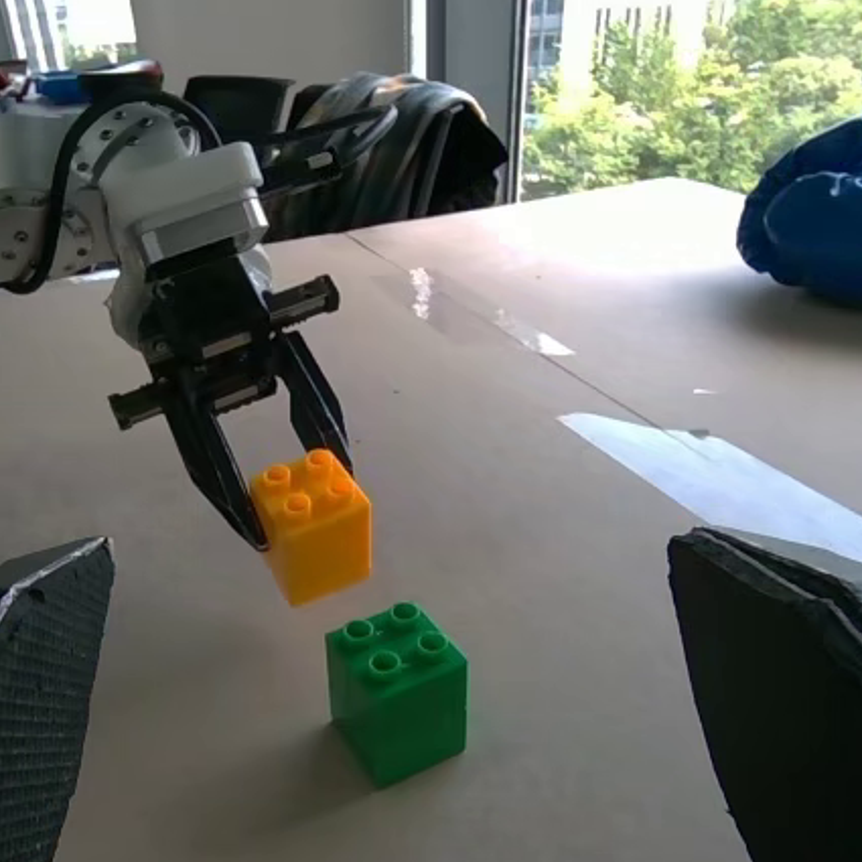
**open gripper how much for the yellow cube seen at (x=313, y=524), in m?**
0.035

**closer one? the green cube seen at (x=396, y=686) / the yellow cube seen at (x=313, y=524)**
green cube

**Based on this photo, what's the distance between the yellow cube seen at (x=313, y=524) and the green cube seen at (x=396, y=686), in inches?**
2.6

